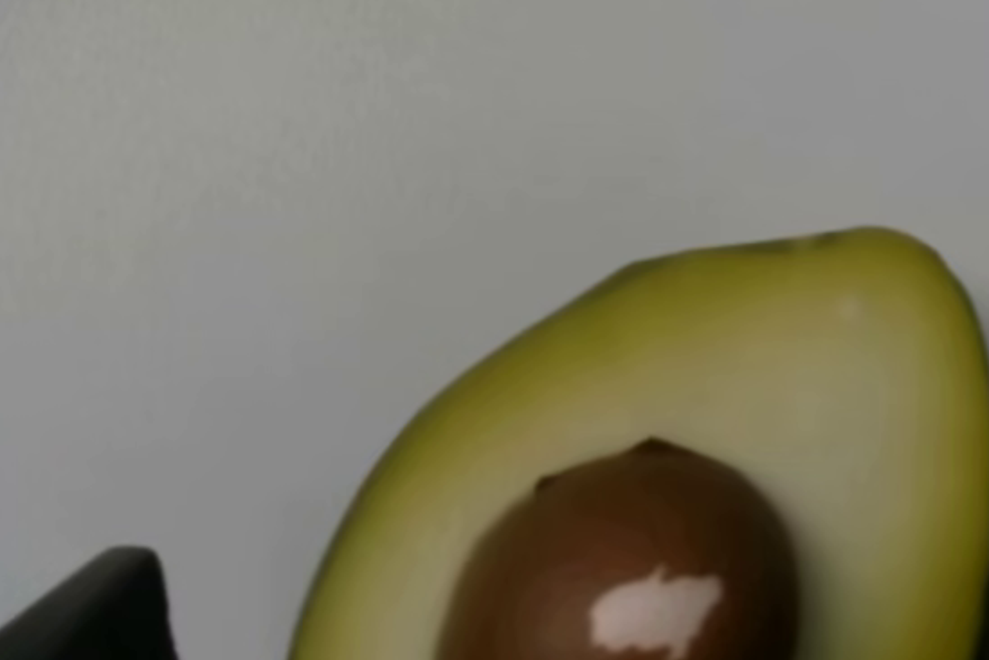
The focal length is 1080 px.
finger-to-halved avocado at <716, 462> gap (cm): 2
